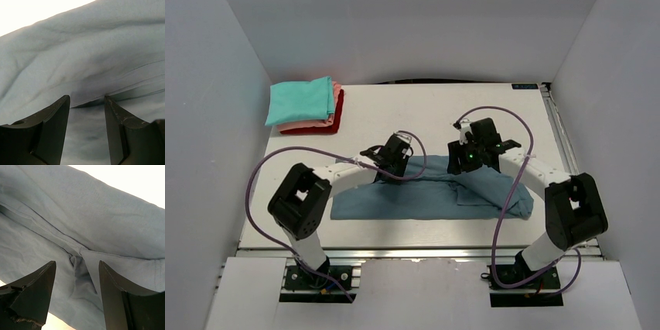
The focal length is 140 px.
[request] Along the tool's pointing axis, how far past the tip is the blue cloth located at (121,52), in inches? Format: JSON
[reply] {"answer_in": 1.5}
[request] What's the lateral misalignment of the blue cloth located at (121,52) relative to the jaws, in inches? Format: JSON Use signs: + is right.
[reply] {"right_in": 1.5}
